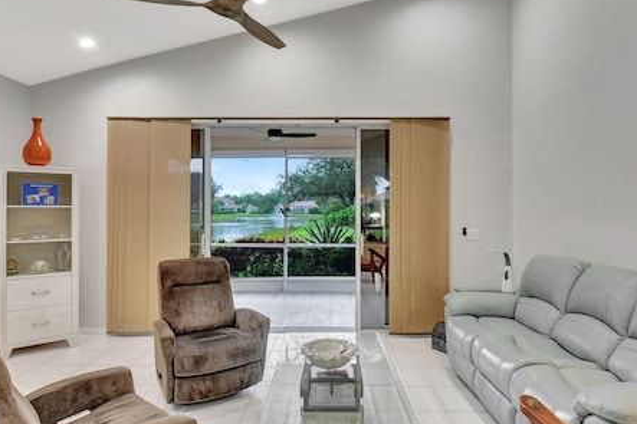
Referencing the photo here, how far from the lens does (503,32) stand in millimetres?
4168

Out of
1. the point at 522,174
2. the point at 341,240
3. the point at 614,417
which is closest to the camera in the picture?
the point at 614,417

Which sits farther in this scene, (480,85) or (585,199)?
(480,85)

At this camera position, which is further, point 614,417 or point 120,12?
point 120,12

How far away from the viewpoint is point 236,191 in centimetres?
637

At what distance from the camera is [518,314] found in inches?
126

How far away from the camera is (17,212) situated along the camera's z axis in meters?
4.11

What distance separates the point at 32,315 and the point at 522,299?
4.57 meters

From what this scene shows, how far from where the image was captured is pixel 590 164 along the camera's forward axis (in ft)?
9.60

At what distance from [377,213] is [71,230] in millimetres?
3349

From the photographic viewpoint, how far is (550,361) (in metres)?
2.28

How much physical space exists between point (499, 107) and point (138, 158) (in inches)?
159

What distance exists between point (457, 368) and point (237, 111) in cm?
337

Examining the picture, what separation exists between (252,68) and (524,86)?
2889 mm

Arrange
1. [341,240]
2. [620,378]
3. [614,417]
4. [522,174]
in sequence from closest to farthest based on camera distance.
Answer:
[614,417], [620,378], [522,174], [341,240]

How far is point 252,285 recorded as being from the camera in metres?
6.66

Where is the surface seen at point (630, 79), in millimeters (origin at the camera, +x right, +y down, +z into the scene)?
(2094, -886, 2532)

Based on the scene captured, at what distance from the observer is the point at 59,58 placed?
397 cm

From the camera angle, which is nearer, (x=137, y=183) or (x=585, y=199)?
(x=585, y=199)

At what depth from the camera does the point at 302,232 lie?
656cm

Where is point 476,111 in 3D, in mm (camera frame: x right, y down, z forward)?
(1741, -1103, 4192)

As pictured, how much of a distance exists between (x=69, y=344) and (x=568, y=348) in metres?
4.51

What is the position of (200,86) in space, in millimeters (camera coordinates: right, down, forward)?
(-1308, -1393, 4351)
